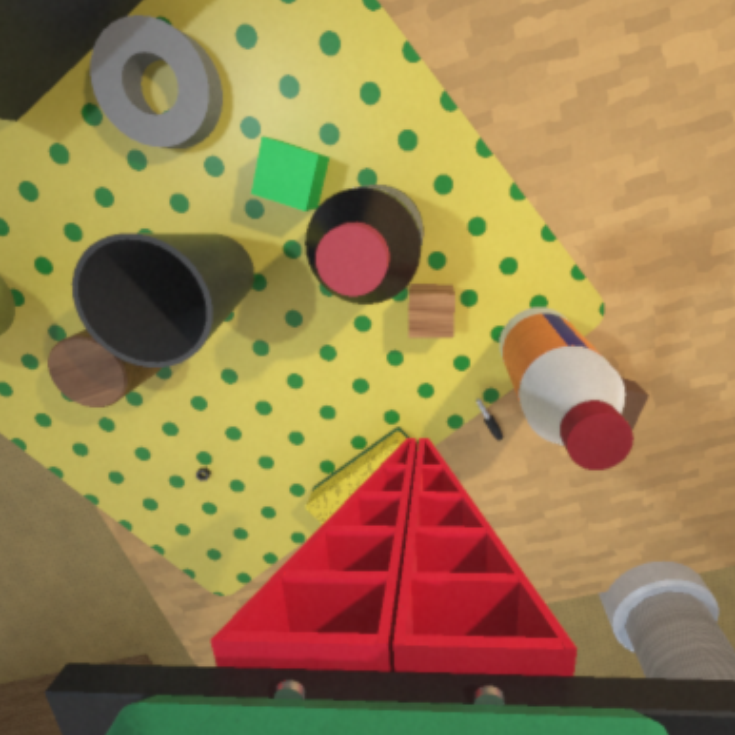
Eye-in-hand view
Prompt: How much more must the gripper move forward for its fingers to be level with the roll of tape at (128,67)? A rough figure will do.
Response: 15 cm

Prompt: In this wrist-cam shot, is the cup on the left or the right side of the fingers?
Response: left

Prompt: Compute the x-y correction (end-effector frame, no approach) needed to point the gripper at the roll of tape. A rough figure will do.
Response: 17 cm left, 15 cm up

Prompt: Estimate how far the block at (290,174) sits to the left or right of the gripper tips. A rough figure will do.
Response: 8 cm left

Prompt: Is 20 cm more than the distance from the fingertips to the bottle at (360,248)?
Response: yes

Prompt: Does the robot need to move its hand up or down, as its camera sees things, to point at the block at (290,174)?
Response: up

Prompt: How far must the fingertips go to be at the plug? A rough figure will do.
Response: 19 cm

